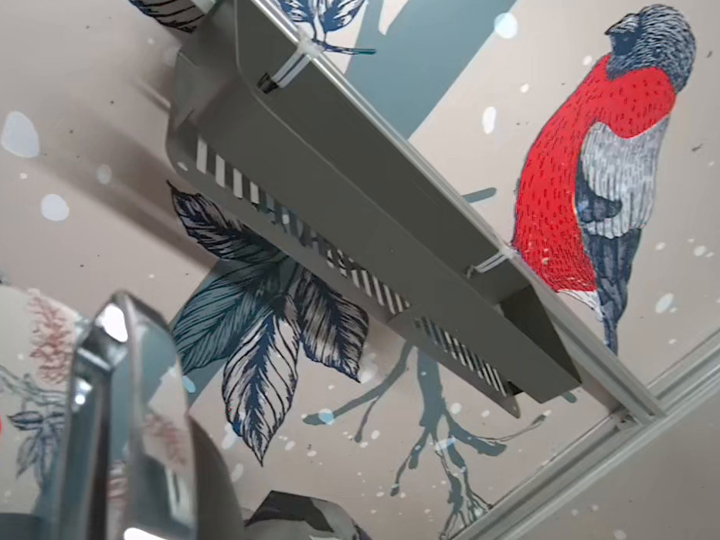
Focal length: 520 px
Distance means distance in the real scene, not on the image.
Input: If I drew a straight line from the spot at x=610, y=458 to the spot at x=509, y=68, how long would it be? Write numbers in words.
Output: fifty-nine centimetres
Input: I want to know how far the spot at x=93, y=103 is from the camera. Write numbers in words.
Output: thirty-seven centimetres
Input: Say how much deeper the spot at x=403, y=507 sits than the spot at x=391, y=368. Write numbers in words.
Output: sixteen centimetres
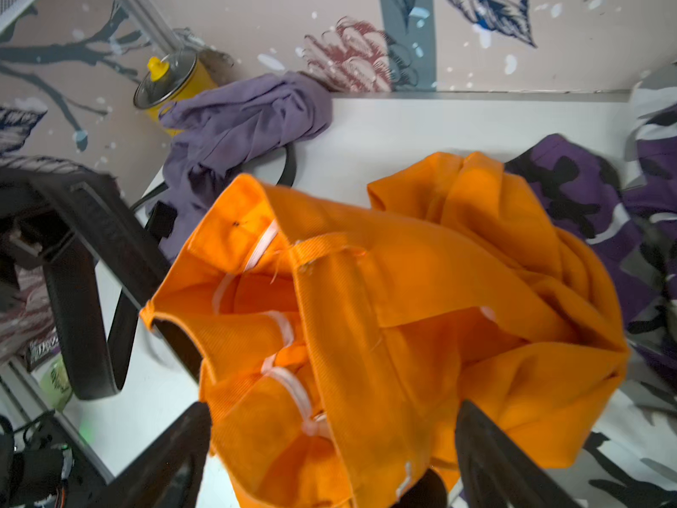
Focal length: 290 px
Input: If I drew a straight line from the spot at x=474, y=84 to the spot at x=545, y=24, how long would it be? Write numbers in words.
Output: eleven centimetres
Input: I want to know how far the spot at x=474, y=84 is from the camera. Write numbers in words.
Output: fifty centimetres
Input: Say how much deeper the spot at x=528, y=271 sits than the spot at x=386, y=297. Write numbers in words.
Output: nine centimetres
